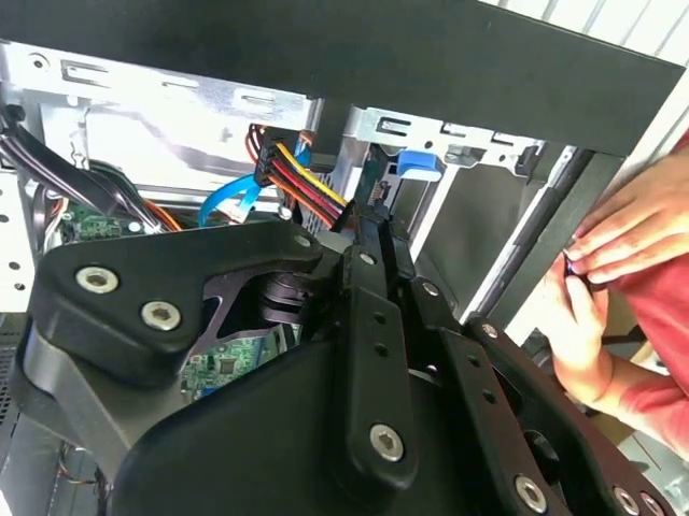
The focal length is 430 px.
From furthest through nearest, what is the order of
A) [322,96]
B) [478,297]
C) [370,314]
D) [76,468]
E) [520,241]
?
[76,468] > [478,297] > [520,241] > [322,96] > [370,314]

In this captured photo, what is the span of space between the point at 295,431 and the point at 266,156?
0.381 feet

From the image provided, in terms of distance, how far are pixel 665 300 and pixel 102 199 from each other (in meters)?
0.761

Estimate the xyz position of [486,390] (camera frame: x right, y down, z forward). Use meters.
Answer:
(0.030, 0.028, 0.088)

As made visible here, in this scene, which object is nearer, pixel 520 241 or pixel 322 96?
pixel 322 96

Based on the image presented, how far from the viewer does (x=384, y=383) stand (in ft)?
0.250

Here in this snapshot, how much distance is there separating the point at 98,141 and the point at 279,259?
0.824 ft

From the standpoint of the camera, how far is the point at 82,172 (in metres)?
0.177

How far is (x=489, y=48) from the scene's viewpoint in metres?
0.131

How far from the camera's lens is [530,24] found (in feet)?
0.424

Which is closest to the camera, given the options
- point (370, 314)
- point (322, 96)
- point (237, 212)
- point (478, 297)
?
point (370, 314)

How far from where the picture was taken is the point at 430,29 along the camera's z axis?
0.123m

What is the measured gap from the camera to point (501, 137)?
159mm

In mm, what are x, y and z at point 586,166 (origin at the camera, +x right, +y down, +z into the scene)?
(100, -36, 173)

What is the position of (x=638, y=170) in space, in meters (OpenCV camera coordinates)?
(0.308, -0.088, 0.438)

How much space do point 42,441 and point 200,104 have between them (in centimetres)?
32.5

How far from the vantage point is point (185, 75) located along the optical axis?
118 millimetres

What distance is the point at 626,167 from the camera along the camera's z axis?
1.413 feet

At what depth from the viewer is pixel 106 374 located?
0.228 feet

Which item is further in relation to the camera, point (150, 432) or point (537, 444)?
point (537, 444)

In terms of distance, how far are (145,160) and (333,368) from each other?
277 mm

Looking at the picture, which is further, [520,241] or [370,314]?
[520,241]

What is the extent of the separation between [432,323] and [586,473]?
46mm
